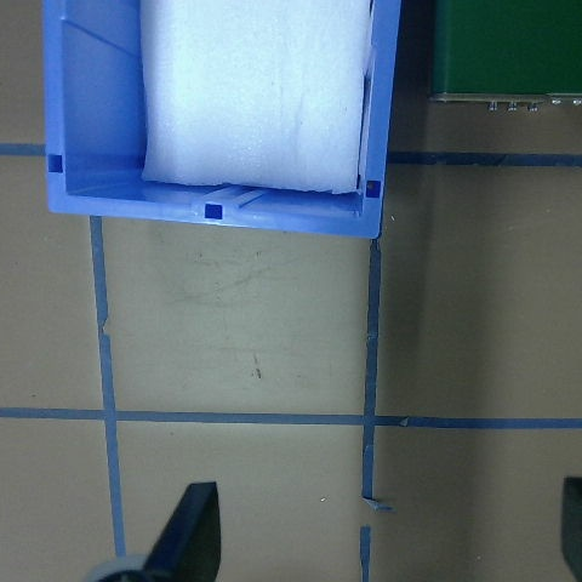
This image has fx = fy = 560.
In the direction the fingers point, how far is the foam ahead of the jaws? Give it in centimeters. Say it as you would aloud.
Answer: twenty-eight centimetres
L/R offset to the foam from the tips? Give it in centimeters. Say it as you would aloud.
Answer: eight centimetres to the left
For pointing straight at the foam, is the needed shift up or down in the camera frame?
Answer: up
